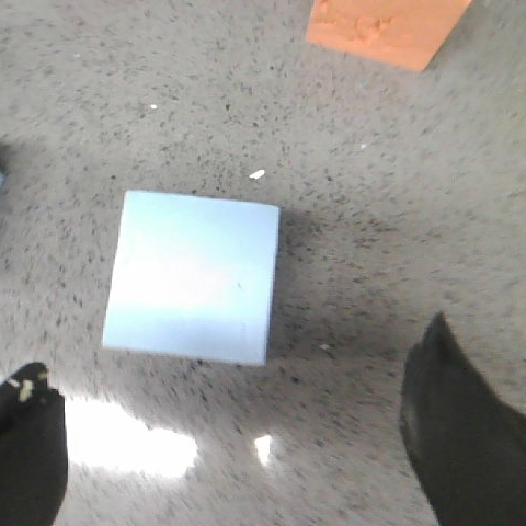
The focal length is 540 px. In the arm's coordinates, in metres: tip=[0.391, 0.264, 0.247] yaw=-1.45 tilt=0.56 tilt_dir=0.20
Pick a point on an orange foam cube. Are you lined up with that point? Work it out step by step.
Orange foam cube: pixel (401, 33)
Where the gripper would land: (245, 376)
Error right in the picture ~ 0.074 m
Error up in the picture ~ 0.149 m
Picture right, in the arm's axes = (cos(yaw), sin(yaw)) = (cos(-1.45), sin(-1.45)) = (0.121, -0.993)
Picture up, in the arm's axes = (-sin(yaw), cos(yaw)) = (0.993, 0.121)
Move = error right * picture right + error up * picture up = 0.074 * (0.121, -0.993) + 0.149 * (0.993, 0.121) = (0.157, -0.055) m
Target = tip + move = (0.391, 0.264) + (0.157, -0.055) = (0.548, 0.209) m
Length of the move = sqrt(0.157**2 + (-0.055)**2) = 0.166 m
Lined up (within 0.02 m)? 0.166 >= 0.02, so no
